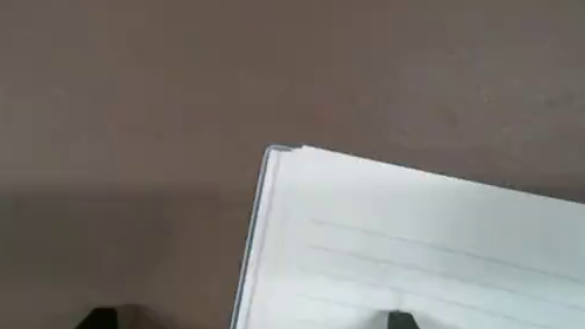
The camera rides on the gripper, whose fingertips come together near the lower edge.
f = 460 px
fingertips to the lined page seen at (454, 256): 6.9 cm
